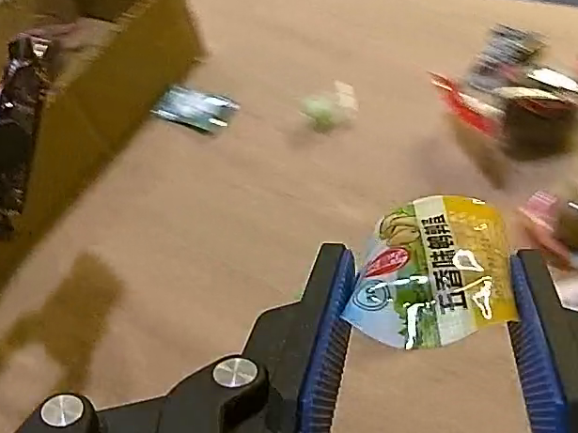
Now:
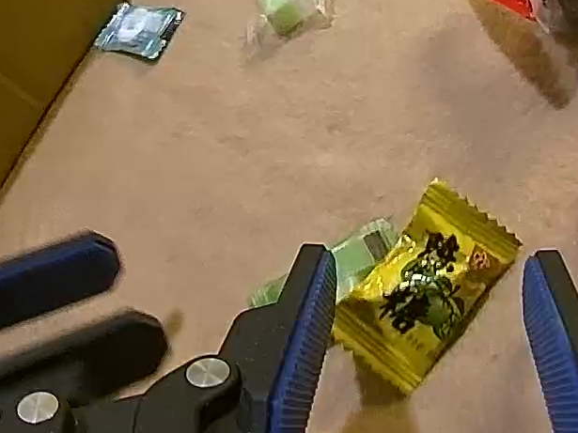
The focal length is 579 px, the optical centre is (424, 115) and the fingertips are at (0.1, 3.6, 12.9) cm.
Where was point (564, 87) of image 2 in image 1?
[503, 179]
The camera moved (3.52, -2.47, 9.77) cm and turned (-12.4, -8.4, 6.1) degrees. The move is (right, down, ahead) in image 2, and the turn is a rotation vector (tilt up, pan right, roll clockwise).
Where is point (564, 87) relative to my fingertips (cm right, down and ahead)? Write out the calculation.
Same point in image 1: (503, 179)
Lens distortion: small
Without the rotation = (503, 179) rotated by (12.4, 8.4, -6.1) degrees = (592, 40)
Disparity in y = 40 − 87 = -47 px
Pixels from centre = 40 − 115 = -75 px
Depth = (focal length × move down − pixels from centre × move ahead) ÷ disparity = (579 × (-2.47) − (-75) × 9.77) ÷ (-47) = (-1430.13 − (-732.75)) ÷ (-47) = -697.38 ÷ (-47) = 14.8 cm
Right of the camera = (x − centre x) × depth ÷ focal length = (564 − 424) × 14.8 ÷ 579 = 3.6 cm
Down from the camera = (y − centre y) × depth ÷ focal length = (87 − 115) × 14.8 ÷ 579 = -0.7 cm
From the fingertips = (right, down, depth) − fingertips = (3.6, -0.7, 14.8) − (0.1, 3.6, 12.9) = (3.5, -4.3, 1.9) cm
Between the fingers? no
